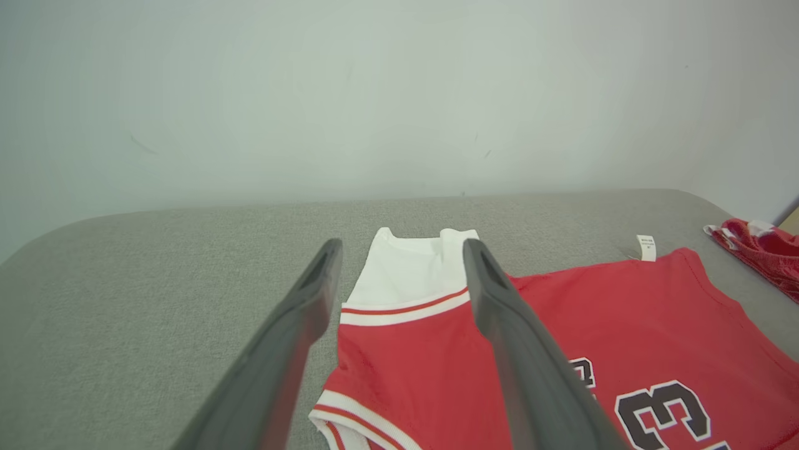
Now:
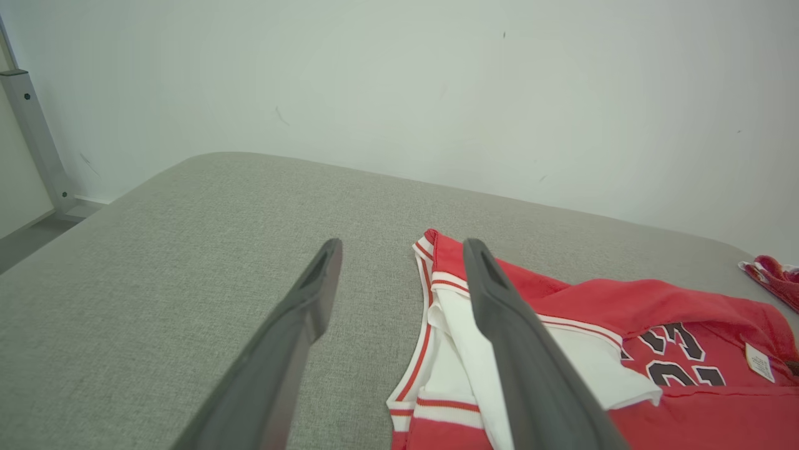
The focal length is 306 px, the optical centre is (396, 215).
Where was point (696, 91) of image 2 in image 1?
[646, 26]
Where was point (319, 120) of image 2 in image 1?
[198, 138]
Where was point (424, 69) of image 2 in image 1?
[320, 48]
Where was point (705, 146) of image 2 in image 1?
[656, 86]
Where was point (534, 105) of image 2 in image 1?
[467, 71]
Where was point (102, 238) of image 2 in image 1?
out of view
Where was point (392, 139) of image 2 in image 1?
[303, 143]
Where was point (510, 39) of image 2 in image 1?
out of view
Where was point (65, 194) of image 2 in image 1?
out of view
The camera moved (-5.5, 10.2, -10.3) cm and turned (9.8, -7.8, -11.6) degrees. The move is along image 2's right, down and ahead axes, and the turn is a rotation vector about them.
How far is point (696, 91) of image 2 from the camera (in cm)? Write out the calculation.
In image 1: (646, 26)
Lens distortion: too large to triangulate
Estimated depth ≈ 55.7 cm
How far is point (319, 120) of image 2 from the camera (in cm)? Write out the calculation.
In image 1: (198, 138)
Lens distortion: small
With the camera's turn undone = (198, 138) rotated by (-9.8, 7.8, 11.6) degrees = (270, 165)
Shift in x = 270 − 319 = -49 px
Pixels from centre = 270 − 396 = -126 px
Depth = (focal length × move right − pixels from centre × move ahead) ÷ shift = (306 × (-5.5) − (-126) × (-10.3)) ÷ (-49) = (-1683 − 1297.8) ÷ (-49) = -2980.8 ÷ (-49) = 60.8 cm
